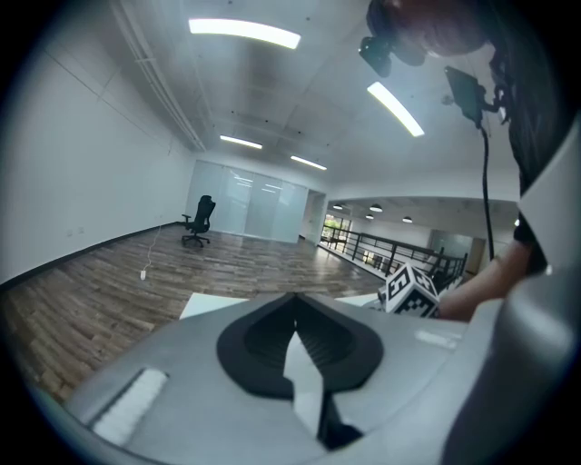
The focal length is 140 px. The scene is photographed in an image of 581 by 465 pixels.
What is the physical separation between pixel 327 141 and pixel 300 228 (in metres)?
3.105

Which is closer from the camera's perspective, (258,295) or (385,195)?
(258,295)

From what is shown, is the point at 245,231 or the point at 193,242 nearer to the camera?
the point at 193,242

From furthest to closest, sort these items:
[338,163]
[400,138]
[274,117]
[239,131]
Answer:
1. [338,163]
2. [239,131]
3. [274,117]
4. [400,138]

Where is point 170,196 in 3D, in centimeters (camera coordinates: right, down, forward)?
(-330.3, -83.2, 300.8)

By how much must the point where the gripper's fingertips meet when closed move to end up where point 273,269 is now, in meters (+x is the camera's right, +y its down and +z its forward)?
(-0.327, 0.732, 2.362)

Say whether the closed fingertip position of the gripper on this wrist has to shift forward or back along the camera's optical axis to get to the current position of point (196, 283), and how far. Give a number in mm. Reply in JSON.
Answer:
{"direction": "forward", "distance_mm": 1328}

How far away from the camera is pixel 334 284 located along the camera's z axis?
2292mm

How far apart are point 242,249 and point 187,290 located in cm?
189.3

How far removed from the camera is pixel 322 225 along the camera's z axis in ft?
17.204

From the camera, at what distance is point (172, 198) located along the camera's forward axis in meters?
3.103

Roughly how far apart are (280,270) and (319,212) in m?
3.516

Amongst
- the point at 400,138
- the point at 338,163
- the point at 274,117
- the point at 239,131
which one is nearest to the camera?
the point at 400,138

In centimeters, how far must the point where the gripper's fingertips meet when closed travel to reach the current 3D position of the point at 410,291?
17.8

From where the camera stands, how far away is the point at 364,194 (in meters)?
3.827

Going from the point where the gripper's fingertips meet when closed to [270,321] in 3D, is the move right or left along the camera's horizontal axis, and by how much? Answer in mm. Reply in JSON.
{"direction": "left", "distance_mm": 19}

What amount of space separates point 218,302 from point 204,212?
270.2 cm

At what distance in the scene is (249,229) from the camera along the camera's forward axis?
4.534 m

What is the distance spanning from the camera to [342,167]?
16.082 feet

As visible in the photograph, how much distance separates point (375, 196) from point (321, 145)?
2.280 metres

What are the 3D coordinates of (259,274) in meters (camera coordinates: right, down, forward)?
(-0.516, 0.779, 2.138)

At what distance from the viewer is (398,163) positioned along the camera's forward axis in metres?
2.872

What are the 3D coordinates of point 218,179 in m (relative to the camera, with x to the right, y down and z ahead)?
(-2.352, -1.546, 4.030)

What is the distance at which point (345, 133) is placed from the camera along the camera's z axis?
10.182 feet

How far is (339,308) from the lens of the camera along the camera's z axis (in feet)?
0.235

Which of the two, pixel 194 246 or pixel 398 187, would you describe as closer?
pixel 194 246

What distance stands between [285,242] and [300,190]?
6.554 feet
